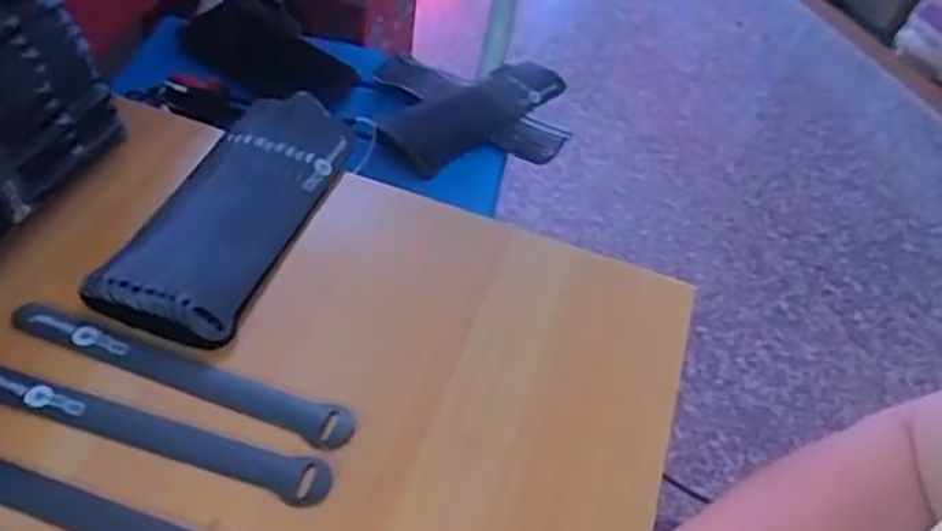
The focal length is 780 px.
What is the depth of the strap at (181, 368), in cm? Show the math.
Edge pixels: (12, 318), (353, 435)
True span ≈ 19.7 cm
Apparent span = √((353 - 12)² + (435 - 318)²) = 361 px
Distance = focal length · true span / apparent span = 780 · 19.7 / 361 = 42.6 cm
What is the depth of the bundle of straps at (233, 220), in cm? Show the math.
Edge pixels: (339, 119), (139, 328)
True span ≈ 18.5 cm
Apparent span = √((339 - 139)² + (328 - 119)²) = 289 px
Distance = focal length · true span / apparent span = 780 · 18.5 / 289 = 49.9 cm
